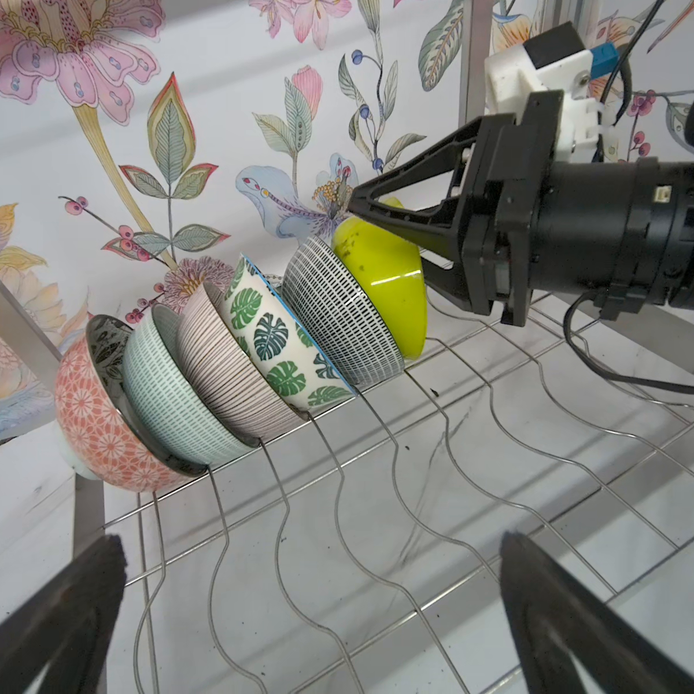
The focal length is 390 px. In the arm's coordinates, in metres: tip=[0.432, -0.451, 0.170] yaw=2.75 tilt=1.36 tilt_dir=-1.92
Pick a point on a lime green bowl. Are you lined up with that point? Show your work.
Lime green bowl: at (387, 288)
Going straight down, the gripper lands: below the image
Gap right in the image ≈ 0.042 m
Gap up in the image ≈ 0.166 m
Image right, in the arm's axes = (cos(yaw), sin(yaw)) = (cos(2.75), sin(2.75)) = (-0.924, 0.382)
Image up, in the arm's axes = (-sin(yaw), cos(yaw)) = (-0.382, -0.924)
Move = gap right × image right + gap up × image up = 0.042 × (-0.924, 0.382) + 0.166 × (-0.382, -0.924) = (-0.102, -0.137) m
Goal = tip + move = (0.432, -0.451) + (-0.102, -0.137) = (0.330, -0.588) m
Distance to move = √((-0.102)² + (-0.137)²) = 0.171 m
Lined up (within 0.02 m)? 0.171 ≥ 0.02, so no
